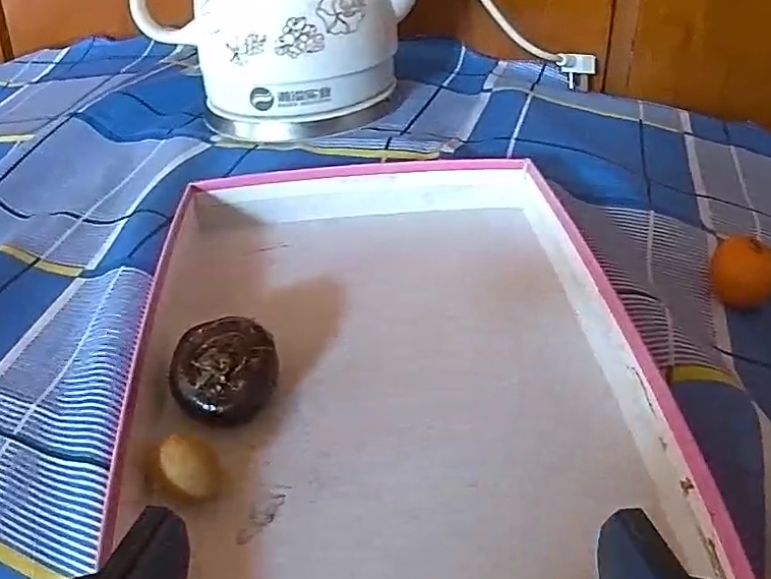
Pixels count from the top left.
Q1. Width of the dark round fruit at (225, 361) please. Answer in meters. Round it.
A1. approx. 0.04 metres

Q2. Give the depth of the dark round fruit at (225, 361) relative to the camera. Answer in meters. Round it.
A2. approx. 0.23 metres

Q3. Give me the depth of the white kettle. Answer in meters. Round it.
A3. approx. 0.36 metres

